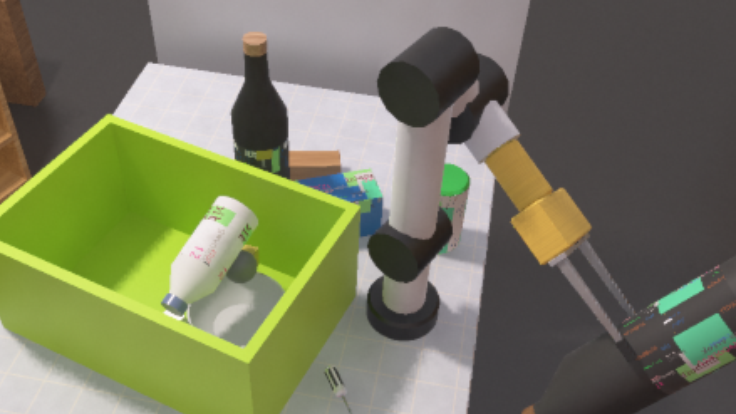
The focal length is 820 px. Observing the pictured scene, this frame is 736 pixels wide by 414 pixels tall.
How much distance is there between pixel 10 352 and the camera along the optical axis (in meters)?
1.021

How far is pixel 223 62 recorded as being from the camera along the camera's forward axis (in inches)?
60.31

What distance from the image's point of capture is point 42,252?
1.049 meters

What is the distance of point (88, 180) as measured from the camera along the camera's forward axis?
108.7cm

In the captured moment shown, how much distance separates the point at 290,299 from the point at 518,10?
0.709m

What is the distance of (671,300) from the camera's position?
0.831 meters

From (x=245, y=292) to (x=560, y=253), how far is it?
445mm

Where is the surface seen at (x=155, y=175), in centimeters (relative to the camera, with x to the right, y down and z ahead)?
(-29.3, -4.4, 112.0)

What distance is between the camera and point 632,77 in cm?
275.3

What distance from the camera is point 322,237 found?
3.421ft

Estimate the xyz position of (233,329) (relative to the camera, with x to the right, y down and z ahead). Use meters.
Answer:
(-0.174, 0.159, 1.054)

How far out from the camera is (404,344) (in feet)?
3.468

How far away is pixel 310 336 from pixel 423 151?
279 millimetres

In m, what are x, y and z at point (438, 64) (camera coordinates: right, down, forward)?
(0.068, -0.137, 0.789)

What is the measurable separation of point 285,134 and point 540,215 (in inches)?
16.14

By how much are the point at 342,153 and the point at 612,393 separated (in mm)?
631

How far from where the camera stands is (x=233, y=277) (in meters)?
1.018
